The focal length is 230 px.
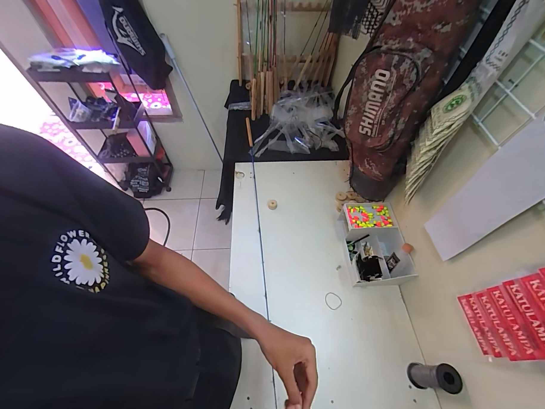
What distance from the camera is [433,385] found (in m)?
0.487

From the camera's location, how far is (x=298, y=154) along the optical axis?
95.1cm

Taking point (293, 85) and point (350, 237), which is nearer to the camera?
point (350, 237)

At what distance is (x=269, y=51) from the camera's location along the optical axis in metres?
0.989

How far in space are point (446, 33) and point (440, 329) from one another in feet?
2.028

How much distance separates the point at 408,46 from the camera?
44.8 cm

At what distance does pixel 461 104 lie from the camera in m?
0.409

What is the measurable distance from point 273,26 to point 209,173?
1090 mm

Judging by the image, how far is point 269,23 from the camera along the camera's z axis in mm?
885

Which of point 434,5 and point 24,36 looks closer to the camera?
point 434,5

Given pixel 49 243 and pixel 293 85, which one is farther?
pixel 293 85

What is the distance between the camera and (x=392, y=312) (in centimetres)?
63.2

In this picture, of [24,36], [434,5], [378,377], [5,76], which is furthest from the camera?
[5,76]

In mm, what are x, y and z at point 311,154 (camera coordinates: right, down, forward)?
(163, -206, 954)

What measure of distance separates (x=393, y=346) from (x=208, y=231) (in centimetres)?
121.1

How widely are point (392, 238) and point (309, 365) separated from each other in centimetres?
47.5

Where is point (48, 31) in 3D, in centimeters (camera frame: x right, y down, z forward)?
(-99.7, -77.2, 102.4)

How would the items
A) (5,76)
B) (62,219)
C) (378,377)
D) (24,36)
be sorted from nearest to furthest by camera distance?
(62,219), (378,377), (24,36), (5,76)

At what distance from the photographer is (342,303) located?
0.645 meters

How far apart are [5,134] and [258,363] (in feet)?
2.007

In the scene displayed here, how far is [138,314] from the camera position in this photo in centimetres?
28.1

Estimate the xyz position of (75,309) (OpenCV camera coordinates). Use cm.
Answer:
(-17.3, 9.2, 20.3)

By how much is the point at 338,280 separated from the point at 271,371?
0.295 metres
